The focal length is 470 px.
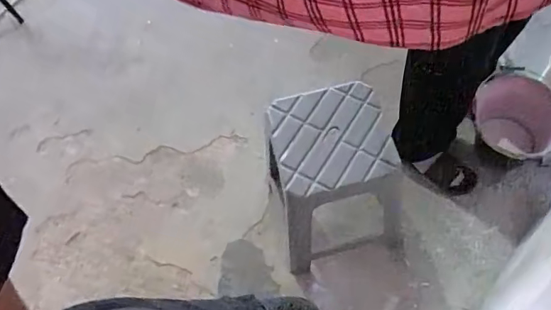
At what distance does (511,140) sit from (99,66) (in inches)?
58.90

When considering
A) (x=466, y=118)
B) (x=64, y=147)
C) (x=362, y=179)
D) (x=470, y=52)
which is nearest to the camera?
(x=362, y=179)

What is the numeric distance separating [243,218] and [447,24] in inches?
39.70

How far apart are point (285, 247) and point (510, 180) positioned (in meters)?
0.792

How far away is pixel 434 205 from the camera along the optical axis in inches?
55.83

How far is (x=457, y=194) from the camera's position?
1441 millimetres

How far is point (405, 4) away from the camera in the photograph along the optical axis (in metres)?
0.560

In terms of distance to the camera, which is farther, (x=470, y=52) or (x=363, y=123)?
(x=470, y=52)

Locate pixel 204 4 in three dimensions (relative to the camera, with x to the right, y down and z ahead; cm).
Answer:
(-10.4, -22.8, 74.4)

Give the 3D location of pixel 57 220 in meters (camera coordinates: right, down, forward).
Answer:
(-0.665, 0.204, 1.563)

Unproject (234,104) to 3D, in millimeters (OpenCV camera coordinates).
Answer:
(-142, -181, 1744)

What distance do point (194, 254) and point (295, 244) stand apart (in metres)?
0.312

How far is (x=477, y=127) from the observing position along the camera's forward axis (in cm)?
143.6

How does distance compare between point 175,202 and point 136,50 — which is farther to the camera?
point 136,50

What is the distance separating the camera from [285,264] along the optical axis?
4.644 feet

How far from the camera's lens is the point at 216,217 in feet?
4.904

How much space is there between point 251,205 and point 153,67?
70.0 centimetres

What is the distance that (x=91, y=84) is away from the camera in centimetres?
184.1

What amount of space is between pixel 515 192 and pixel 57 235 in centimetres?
146.2

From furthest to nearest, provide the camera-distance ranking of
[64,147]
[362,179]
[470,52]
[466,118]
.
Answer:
1. [64,147]
2. [466,118]
3. [470,52]
4. [362,179]

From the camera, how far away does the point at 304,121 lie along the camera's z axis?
43.29 inches

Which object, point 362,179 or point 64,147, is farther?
point 64,147

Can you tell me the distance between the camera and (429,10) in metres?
0.565
